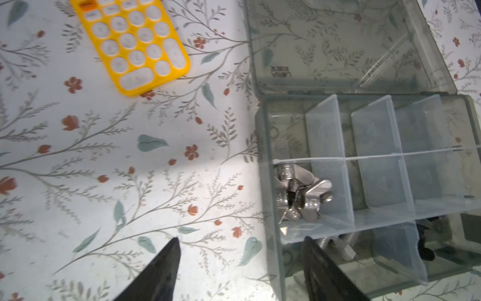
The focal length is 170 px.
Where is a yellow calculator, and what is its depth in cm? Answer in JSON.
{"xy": [134, 38], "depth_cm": 18.8}
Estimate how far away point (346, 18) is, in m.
0.268
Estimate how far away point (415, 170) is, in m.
0.230
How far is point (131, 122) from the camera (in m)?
0.189
